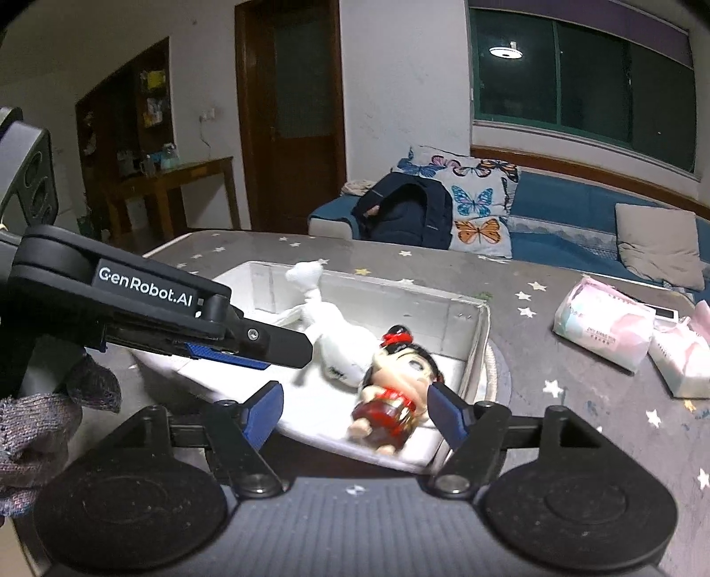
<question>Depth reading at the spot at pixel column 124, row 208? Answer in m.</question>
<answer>Approximately 3.21 m</answer>
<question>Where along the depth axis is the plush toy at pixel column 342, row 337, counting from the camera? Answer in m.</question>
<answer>Approximately 0.27 m</answer>
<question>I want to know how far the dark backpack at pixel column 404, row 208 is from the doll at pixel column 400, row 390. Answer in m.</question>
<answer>Approximately 1.17 m</answer>
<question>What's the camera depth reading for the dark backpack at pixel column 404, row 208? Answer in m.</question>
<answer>Approximately 1.28 m</answer>
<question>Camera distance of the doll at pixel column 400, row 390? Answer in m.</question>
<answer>Approximately 0.21 m</answer>
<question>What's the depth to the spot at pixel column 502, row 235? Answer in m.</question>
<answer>Approximately 1.40 m</answer>
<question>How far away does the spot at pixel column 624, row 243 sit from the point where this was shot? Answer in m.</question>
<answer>Approximately 1.31 m</answer>
